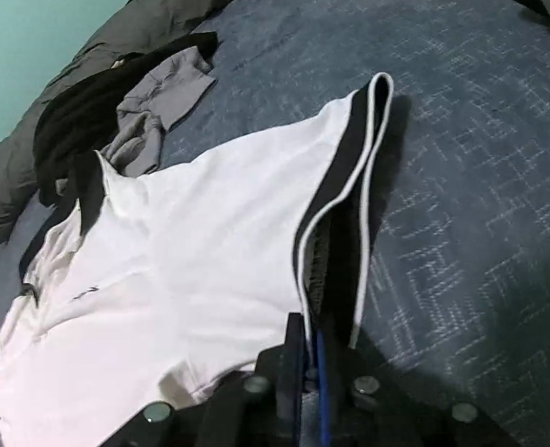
camera-to-shirt seen at column 181, row 261 distance (cm): 17.5
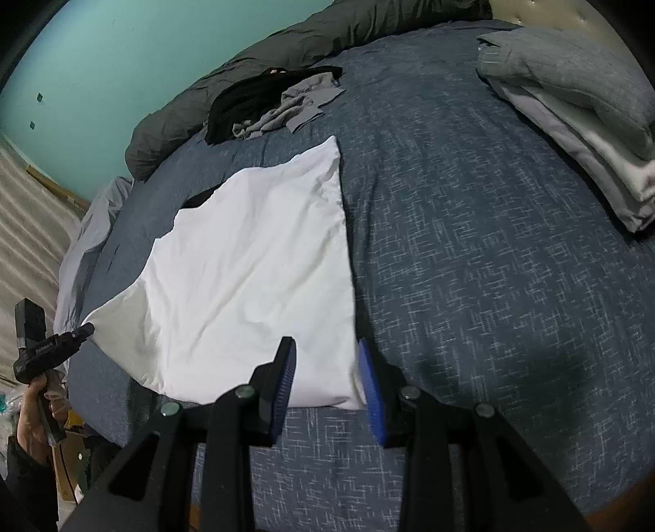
camera-to-surface at column 517, row 279 distance (cm): 16.2
